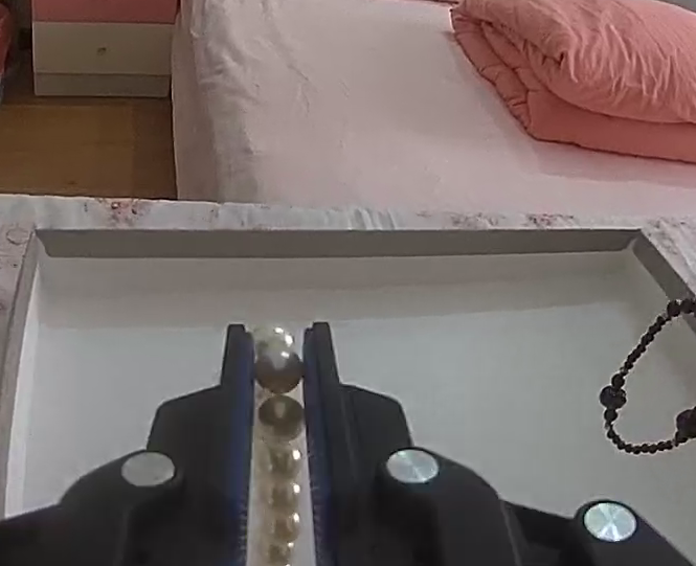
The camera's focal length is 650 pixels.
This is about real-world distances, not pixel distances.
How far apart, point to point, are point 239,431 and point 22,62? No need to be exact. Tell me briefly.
Around 207 centimeters, point to point.
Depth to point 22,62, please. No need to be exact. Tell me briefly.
175 centimeters from the camera.
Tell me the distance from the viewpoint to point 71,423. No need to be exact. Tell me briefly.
Roughly 23 centimeters from the viewpoint.
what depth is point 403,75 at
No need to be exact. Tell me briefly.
I'd estimate 128 centimeters.
